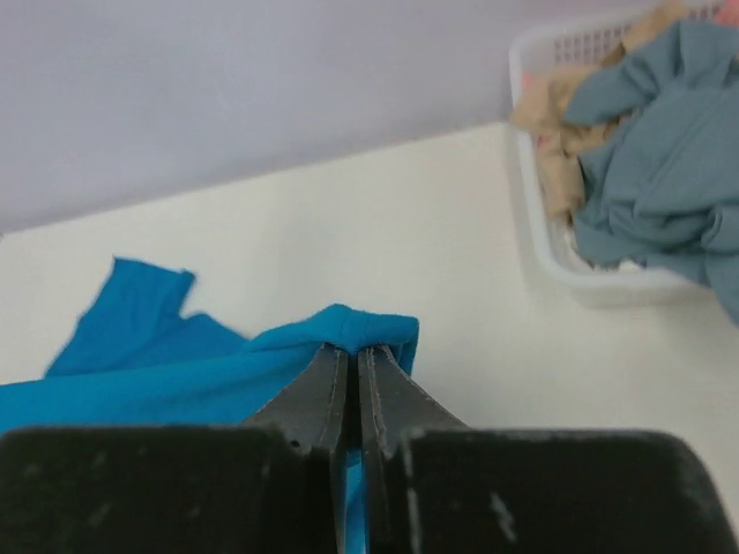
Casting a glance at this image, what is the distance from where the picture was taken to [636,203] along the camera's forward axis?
36.3cm

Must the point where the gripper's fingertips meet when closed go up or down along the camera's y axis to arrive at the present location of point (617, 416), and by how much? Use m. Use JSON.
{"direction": "down", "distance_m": 0.100}

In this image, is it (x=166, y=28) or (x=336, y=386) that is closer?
(x=336, y=386)

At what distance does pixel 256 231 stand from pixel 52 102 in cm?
31.8

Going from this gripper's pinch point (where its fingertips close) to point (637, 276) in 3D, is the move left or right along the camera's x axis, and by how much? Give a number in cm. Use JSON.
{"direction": "right", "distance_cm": 20.5}

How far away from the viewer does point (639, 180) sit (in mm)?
371

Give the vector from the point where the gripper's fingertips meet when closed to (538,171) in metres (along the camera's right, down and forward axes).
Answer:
(0.157, -0.113, 0.305)

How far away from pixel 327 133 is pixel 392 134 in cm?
9.0

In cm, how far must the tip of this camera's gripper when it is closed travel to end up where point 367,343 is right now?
2.6

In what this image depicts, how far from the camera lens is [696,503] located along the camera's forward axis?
0.03m

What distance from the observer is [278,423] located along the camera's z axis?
77 mm

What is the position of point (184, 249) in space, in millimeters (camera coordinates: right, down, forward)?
(-264, -39, 705)

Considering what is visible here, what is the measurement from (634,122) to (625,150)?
59 mm

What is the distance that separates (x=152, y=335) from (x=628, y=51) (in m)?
0.62

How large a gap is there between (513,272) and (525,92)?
0.595 ft

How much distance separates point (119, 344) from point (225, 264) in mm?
170

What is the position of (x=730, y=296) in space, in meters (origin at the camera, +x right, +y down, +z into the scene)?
(0.237, 0.013, 0.330)

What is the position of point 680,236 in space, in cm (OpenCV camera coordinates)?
(22.2, -2.9, 35.8)

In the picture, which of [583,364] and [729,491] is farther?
[583,364]

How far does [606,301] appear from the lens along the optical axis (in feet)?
1.51

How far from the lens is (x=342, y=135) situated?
2.273ft

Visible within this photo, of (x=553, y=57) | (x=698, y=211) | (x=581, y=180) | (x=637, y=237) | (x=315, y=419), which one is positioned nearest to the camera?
(x=315, y=419)

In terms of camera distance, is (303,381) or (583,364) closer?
(303,381)

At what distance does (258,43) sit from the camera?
22.97 inches

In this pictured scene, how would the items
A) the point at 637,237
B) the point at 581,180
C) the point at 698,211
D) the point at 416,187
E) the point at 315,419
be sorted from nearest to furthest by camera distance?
the point at 315,419 < the point at 698,211 < the point at 637,237 < the point at 581,180 < the point at 416,187

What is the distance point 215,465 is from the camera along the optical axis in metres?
0.03

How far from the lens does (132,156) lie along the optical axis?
728 mm
